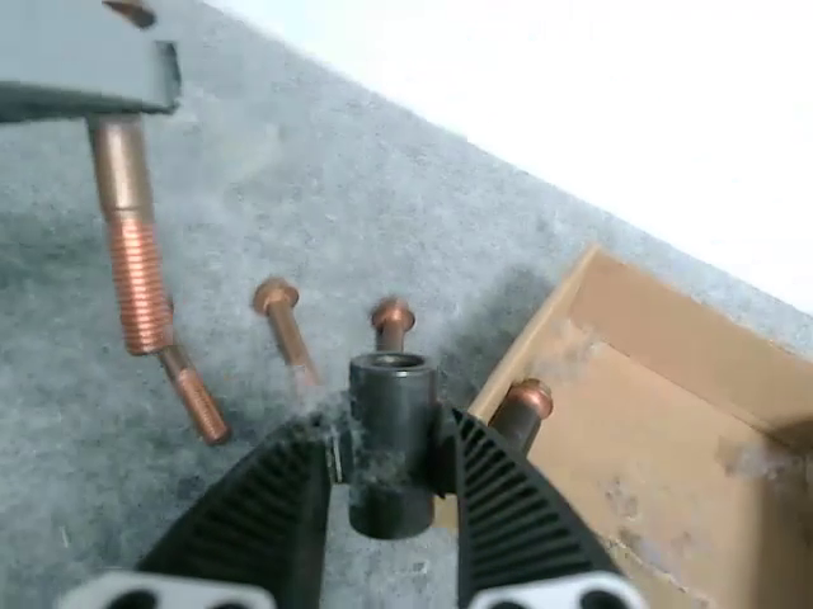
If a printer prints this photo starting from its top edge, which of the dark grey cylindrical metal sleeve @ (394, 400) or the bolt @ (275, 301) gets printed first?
the bolt
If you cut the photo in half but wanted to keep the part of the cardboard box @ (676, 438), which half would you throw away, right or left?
left
